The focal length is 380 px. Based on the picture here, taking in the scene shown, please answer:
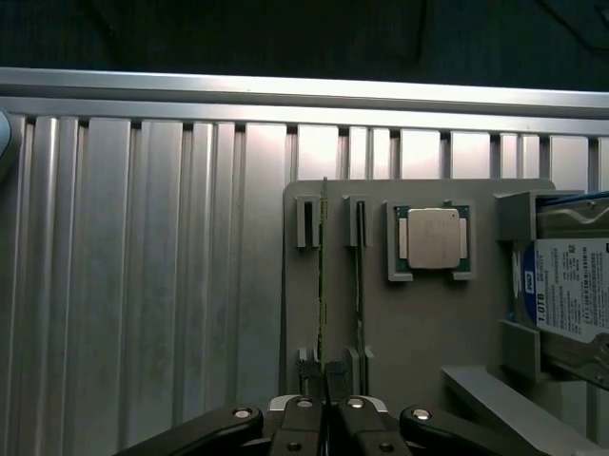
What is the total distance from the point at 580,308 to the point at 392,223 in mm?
122

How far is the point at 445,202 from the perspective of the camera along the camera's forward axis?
0.914 feet

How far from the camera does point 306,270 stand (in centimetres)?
27.8

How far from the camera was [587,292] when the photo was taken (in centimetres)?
20.5

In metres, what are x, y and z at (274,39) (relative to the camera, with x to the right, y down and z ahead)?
(-0.091, -0.604, 1.163)

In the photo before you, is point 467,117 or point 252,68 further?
point 252,68

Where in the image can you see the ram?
(325,276)

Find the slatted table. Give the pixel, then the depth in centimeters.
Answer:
(143, 284), 28.1 centimeters

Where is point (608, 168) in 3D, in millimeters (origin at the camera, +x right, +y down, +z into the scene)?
(243, -51, 296)

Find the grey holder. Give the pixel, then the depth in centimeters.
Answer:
[420, 332], 27.7 centimeters

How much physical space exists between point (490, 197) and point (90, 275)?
308 mm

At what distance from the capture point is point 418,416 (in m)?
0.099

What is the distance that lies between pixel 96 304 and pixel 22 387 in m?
0.081

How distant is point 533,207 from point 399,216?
87mm

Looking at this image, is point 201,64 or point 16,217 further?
point 201,64

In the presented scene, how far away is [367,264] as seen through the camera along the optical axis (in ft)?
0.908

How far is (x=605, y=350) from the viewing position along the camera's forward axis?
19.3 centimetres

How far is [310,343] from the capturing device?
0.898ft

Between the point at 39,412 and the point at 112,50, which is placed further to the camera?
the point at 112,50

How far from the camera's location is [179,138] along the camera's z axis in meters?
0.286
